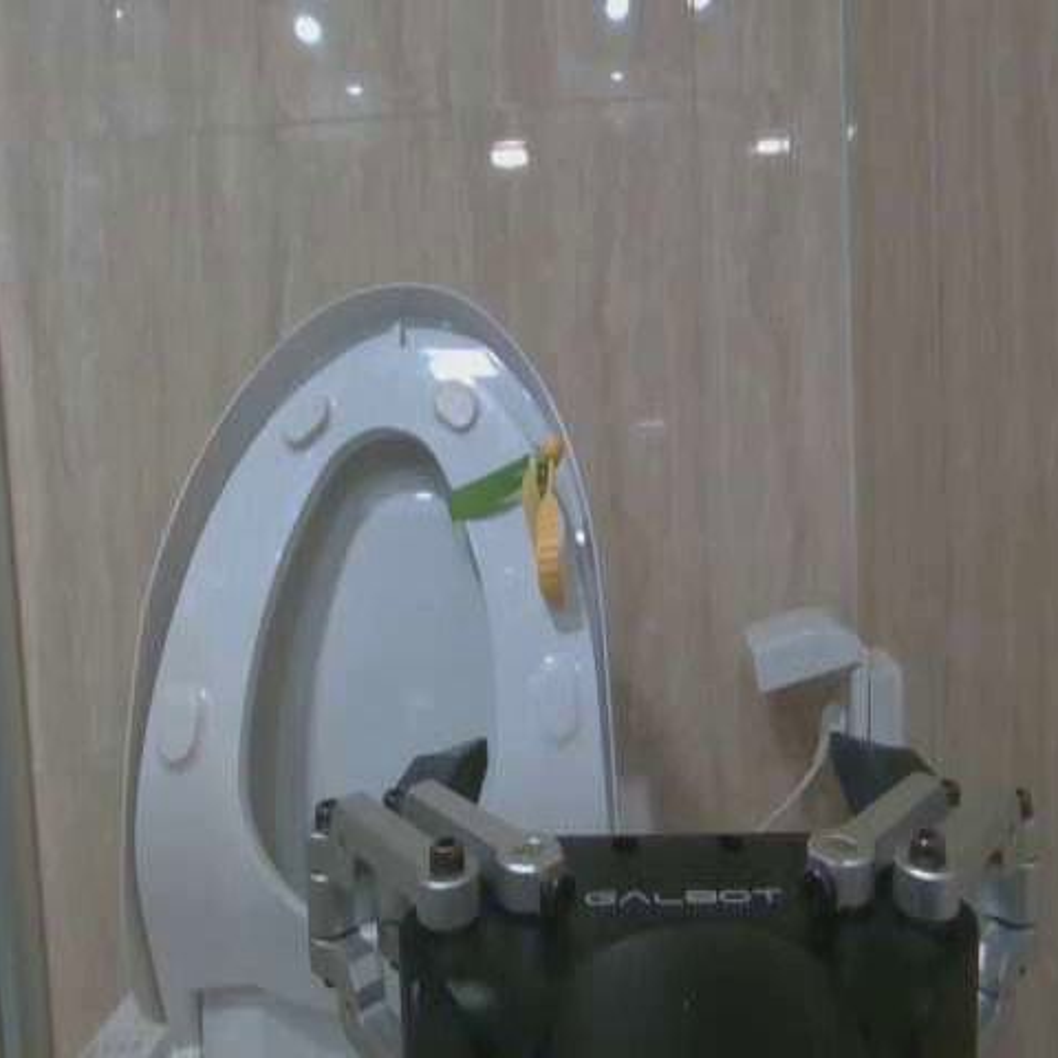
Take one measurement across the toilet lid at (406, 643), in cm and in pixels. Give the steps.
Real span: about 38.2 cm
Opposite edges: (135, 661), (604, 630)
Span in pixels = sqrt((604 - 135)^2 + (661 - 630)^2) = 470 px
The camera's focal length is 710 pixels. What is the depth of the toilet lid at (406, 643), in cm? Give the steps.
Distance = focal length * real span / span in pixels = 710 * 38.2 / 470 = 57.7 cm
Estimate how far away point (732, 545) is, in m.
0.887
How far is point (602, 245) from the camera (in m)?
0.889
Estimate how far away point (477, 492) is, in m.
0.589
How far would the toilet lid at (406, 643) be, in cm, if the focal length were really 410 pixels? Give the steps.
Distance = focal length * real span / span in pixels = 410 * 38.2 / 470 = 33.3 cm
